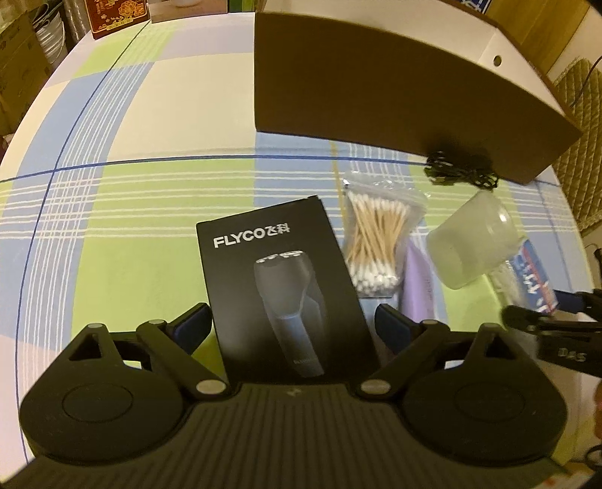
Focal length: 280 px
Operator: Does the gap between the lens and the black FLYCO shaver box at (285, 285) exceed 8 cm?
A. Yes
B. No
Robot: A
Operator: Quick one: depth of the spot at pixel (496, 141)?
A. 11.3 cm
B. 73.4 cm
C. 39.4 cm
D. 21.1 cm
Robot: D
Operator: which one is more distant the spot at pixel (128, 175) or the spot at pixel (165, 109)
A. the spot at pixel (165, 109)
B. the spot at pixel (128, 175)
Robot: A
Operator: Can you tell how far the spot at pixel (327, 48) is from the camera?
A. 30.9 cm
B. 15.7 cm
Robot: B
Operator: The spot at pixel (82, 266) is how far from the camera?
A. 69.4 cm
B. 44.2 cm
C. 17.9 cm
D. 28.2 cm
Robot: C
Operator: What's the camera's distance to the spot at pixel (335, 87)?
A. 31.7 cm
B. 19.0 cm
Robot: B
